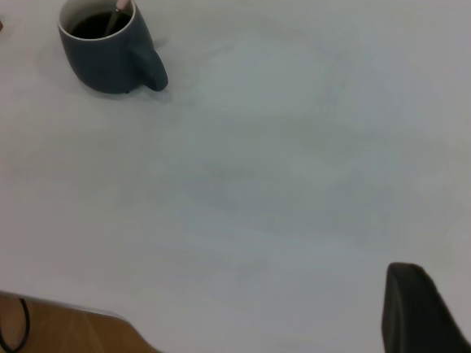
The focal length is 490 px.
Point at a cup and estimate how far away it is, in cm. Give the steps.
Pixel: (106, 60)
Edges: (69, 62), (148, 29)
Span in pixels = sqrt((148 - 69)^2 + (62 - 29)^2) = 86 px
Actual span: about 9.1 cm
Depth = focal length * actual span / span in pixels = 490 * 9.1 / 86 = 51.8 cm
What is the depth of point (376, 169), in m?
0.539
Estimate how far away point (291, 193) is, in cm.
52.3
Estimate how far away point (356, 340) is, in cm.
44.8
